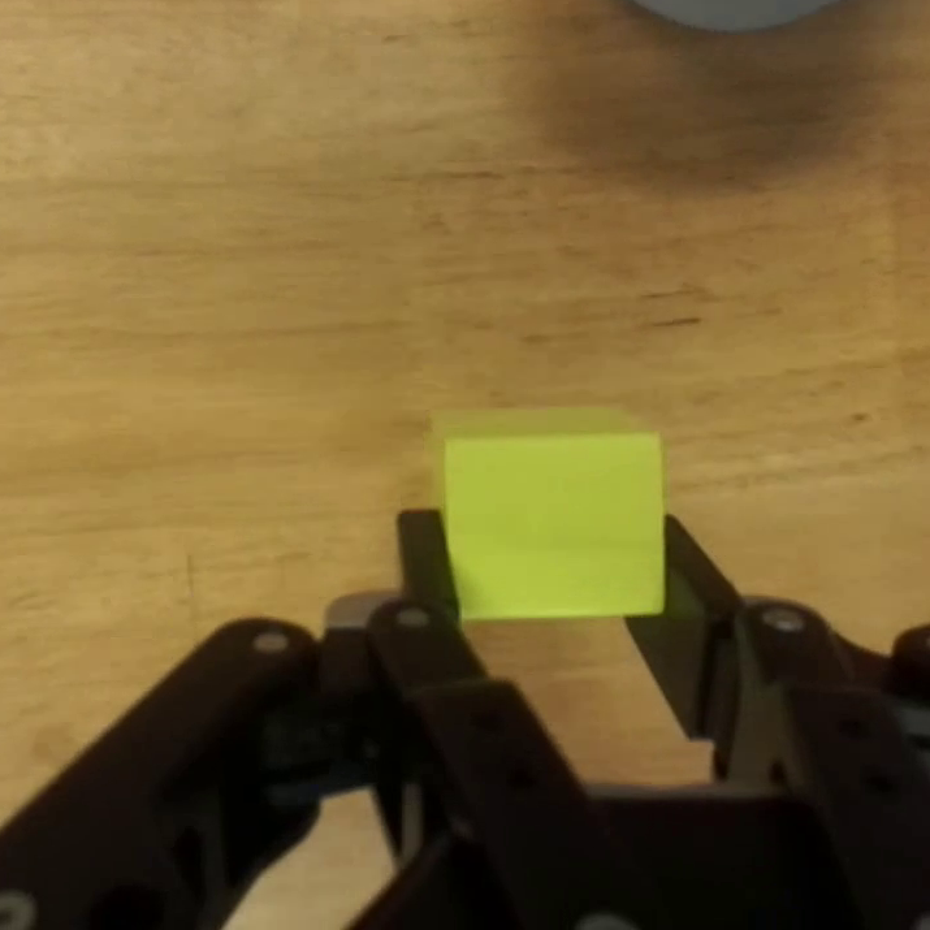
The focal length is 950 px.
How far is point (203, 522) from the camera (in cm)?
20.1
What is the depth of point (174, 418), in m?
0.199
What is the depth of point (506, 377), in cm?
20.5
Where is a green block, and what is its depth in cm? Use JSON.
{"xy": [553, 498], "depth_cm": 15.4}
